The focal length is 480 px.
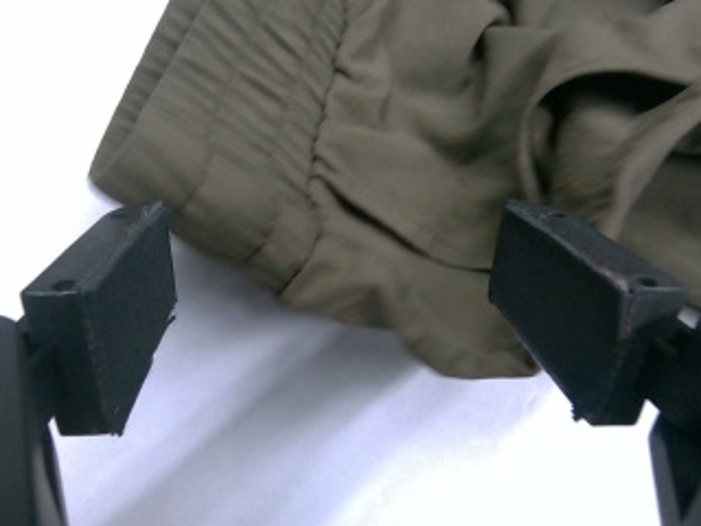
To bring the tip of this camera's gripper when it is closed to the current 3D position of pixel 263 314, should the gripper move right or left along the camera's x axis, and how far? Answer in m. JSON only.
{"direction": "left", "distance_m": 0.023}

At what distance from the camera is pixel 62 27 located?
183 millimetres

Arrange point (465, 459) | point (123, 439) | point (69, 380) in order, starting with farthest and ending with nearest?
1. point (465, 459)
2. point (123, 439)
3. point (69, 380)

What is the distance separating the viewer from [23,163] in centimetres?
15.3

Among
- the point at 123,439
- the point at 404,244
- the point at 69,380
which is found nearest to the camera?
the point at 69,380

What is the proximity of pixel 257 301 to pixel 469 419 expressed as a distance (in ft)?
0.251

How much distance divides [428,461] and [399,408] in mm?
17

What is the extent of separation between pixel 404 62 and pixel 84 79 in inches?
5.04

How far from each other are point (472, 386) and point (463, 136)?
96 millimetres

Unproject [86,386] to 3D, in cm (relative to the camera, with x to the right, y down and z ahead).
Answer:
(-4.2, 2.0, 7.1)

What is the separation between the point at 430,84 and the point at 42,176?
0.152 m

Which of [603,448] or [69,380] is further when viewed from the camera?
[603,448]

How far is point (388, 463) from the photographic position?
0.140 meters

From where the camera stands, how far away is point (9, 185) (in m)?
0.148

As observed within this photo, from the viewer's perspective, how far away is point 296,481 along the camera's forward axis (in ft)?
0.431

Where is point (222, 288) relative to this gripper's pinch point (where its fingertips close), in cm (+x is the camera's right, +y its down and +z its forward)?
(-3.7, 1.3, 4.3)

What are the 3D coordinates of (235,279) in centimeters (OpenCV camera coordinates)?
(-3.8, 0.5, 15.4)

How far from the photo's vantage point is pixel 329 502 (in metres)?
0.131

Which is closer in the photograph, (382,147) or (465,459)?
(465,459)

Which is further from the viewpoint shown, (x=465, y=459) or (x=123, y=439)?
(x=465, y=459)

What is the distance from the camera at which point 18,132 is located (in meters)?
0.157

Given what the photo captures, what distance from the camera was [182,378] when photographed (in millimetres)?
136

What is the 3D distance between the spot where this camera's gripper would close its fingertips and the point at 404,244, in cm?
6.9

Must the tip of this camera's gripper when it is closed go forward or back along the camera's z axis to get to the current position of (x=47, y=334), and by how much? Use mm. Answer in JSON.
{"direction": "back", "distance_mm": 40}

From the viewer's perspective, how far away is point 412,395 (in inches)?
5.94

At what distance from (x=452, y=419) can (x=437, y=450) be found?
0.011 m

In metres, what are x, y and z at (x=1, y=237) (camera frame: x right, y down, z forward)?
(-0.110, -0.008, 0.140)
